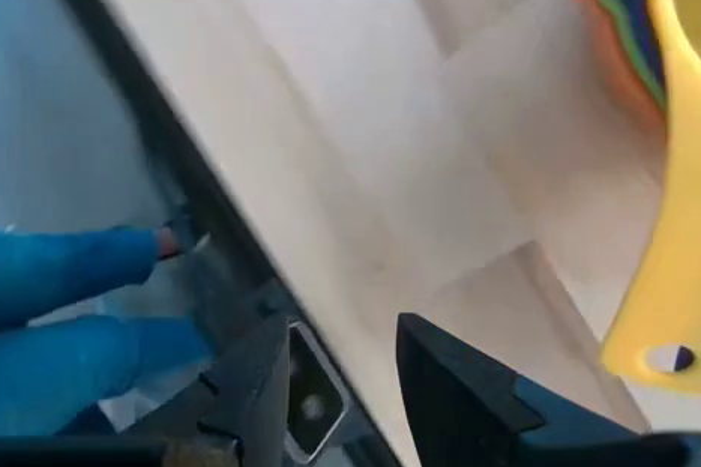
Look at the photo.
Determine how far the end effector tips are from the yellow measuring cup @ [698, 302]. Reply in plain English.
The gap is 8.0 centimetres.
